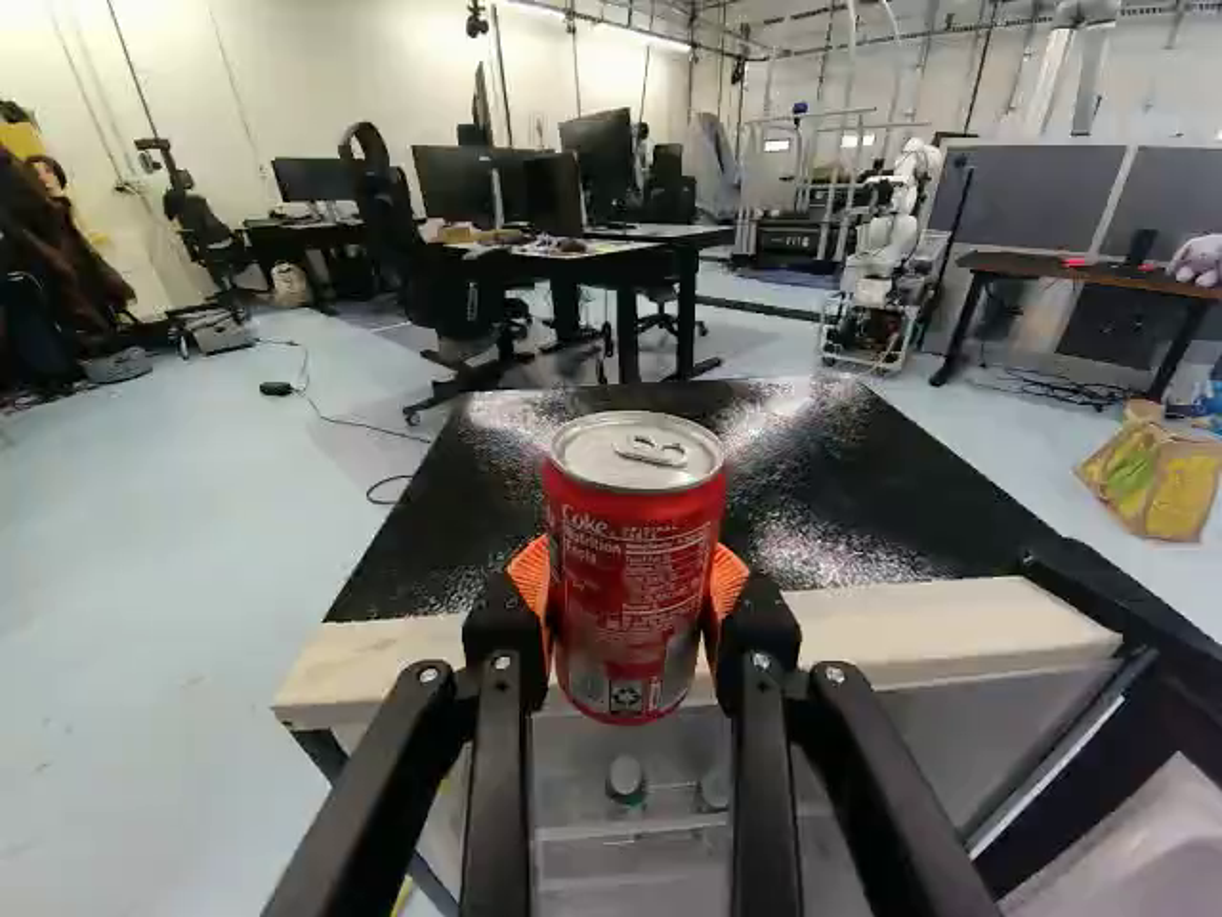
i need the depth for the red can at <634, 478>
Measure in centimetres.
Approx. 13.4 cm
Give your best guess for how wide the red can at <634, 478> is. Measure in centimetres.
Approx. 5.3 cm
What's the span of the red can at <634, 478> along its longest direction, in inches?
Approx. 4.6 in
